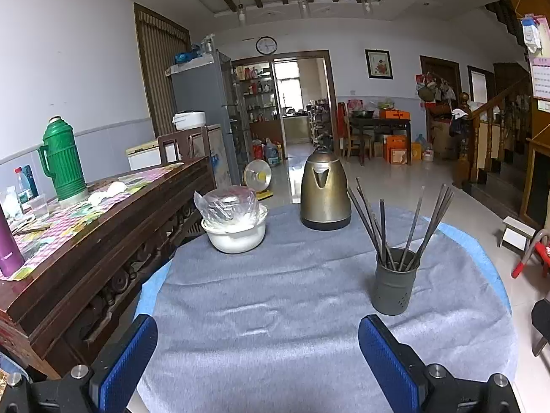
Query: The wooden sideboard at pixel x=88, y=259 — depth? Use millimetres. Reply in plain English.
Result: The wooden sideboard at pixel x=88, y=259 lies at roughly 432 millimetres from the camera.
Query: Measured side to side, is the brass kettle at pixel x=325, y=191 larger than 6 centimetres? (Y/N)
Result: Y
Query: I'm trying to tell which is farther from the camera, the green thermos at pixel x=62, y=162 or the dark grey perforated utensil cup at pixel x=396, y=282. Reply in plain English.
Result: From the camera's viewpoint, the farther of the green thermos at pixel x=62, y=162 and the dark grey perforated utensil cup at pixel x=396, y=282 is the green thermos.
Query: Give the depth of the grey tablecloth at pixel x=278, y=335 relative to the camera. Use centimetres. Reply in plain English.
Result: The range from the camera to the grey tablecloth at pixel x=278, y=335 is 41.7 centimetres.
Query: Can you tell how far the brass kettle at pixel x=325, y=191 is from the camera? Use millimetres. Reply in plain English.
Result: The z-distance from the camera to the brass kettle at pixel x=325, y=191 is 669 millimetres.
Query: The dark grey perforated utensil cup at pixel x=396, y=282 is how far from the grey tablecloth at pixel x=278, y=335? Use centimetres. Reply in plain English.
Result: A string stretched from the grey tablecloth at pixel x=278, y=335 to the dark grey perforated utensil cup at pixel x=396, y=282 would measure 21.4 centimetres.
